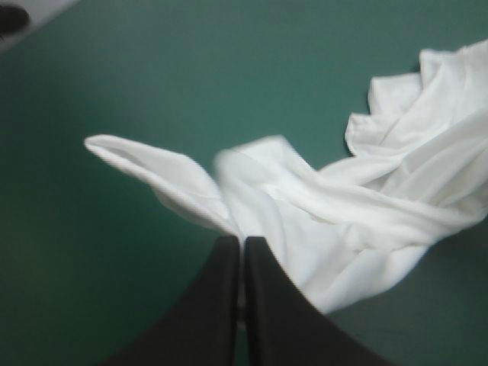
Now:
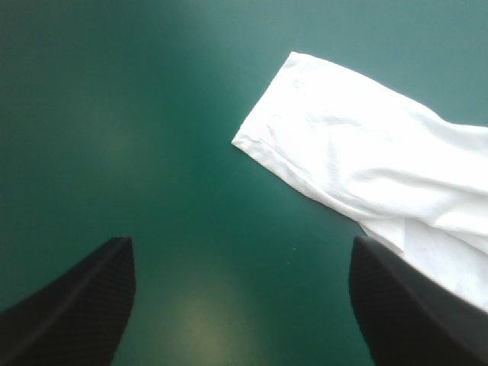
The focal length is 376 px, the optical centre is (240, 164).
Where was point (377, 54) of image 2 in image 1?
[222, 147]
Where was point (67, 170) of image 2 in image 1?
out of view
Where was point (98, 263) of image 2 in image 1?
on the gripper
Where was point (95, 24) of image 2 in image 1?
out of view
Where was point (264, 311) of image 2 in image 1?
out of view
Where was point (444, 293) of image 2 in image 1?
on the gripper
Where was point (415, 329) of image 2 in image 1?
on the gripper
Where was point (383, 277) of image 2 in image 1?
on the gripper
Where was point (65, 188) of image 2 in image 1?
out of view
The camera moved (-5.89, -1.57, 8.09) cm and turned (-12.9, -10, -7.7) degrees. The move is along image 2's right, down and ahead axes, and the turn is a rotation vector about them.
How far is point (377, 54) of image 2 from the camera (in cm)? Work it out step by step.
Match in image 1: (222, 147)
Lens distortion: small
Corrected for the turn = (222, 147) rotated by (12.9, 10, 7.7) degrees = (297, 62)
Disparity in x = 297 - 377 = -80 px
Pixels from centre = 297 - 240 = 57 px
Depth = (focal length * move right - pixels from centre * move ahead) / disparity = (376 * (-5.89) - 57 * 8.09) / (-80) = (-2214.64 - 461.13) / (-80) = -2675.77 / (-80) = 33.4 cm
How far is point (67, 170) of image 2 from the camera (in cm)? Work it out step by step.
Match in image 1: out of view, so can't triangulate
Depth ≈ 39.1 cm
